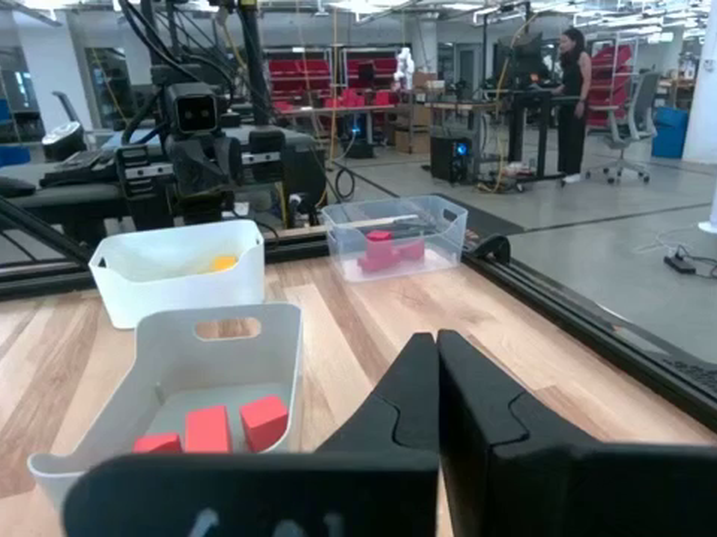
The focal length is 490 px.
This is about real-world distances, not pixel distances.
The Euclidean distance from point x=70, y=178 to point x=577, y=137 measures 4.41 metres.
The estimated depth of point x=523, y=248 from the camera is 3.23 metres.
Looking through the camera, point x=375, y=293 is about 0.64 metres away.
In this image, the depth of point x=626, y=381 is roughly 0.42 metres.
